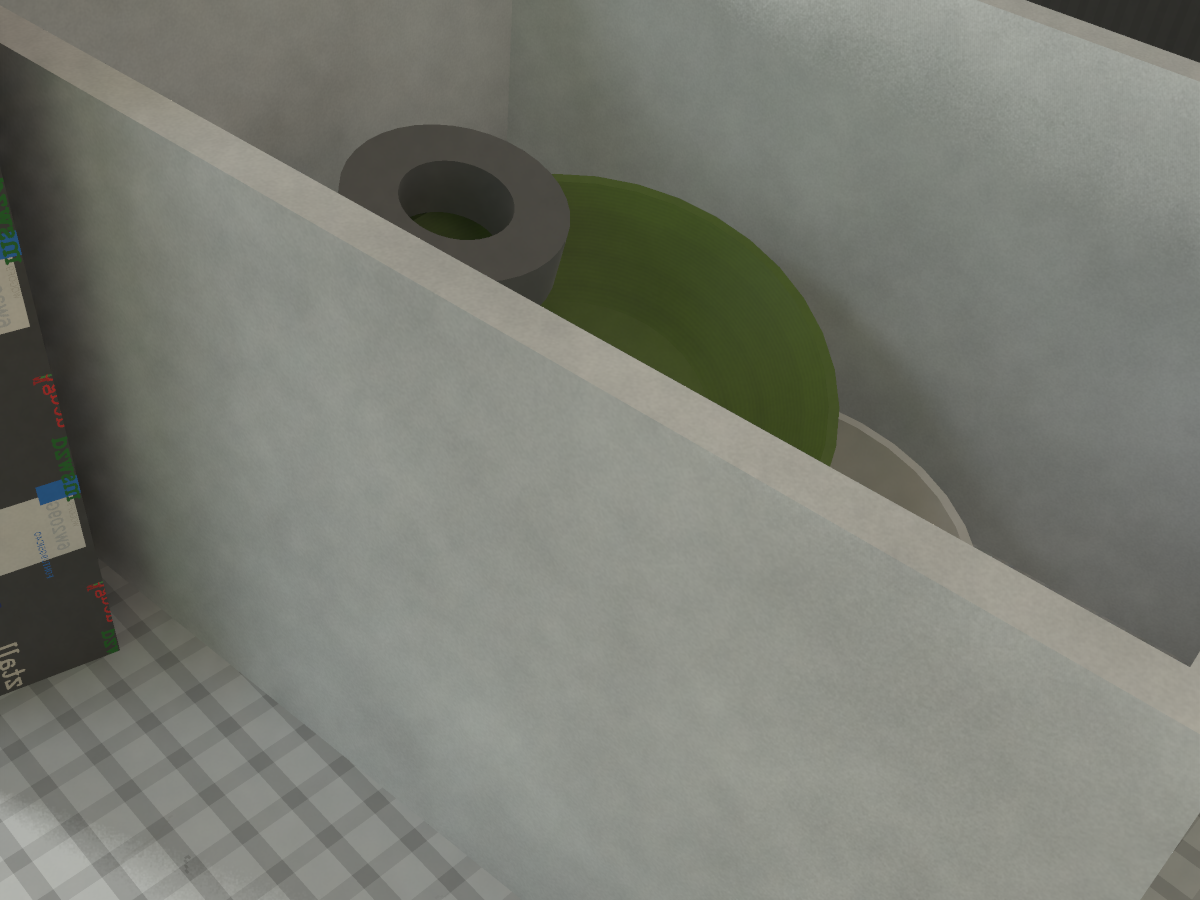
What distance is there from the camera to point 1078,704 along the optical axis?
0.187 metres

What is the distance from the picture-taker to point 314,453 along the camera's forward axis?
289mm

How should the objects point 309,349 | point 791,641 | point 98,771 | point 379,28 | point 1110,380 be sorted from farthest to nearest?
point 379,28
point 1110,380
point 98,771
point 309,349
point 791,641

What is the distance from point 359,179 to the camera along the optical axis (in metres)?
0.362

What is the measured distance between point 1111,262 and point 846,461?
101 mm

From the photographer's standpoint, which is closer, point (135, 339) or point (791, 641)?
point (791, 641)

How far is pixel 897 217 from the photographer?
39.4cm

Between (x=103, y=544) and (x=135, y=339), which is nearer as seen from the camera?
(x=135, y=339)

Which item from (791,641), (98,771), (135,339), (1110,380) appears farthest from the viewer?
(1110,380)

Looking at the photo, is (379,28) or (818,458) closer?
(818,458)

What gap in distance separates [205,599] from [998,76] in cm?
25.4

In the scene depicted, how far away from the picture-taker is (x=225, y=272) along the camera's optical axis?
275mm

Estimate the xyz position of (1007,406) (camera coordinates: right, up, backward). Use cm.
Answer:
(12.2, 1.3, -40.2)

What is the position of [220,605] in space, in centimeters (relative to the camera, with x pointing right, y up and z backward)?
(-10.3, -4.2, -36.4)

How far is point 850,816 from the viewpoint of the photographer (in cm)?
23.3

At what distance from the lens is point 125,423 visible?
1.130 ft

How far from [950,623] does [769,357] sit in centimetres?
20.3

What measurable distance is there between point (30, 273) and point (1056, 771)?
0.267 m

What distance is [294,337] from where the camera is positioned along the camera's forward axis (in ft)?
0.888

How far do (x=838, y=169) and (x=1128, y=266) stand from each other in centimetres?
8.8

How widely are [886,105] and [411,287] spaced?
193mm

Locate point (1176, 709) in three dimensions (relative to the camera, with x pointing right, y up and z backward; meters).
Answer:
(0.076, -0.034, -0.179)

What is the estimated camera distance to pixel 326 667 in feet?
1.117
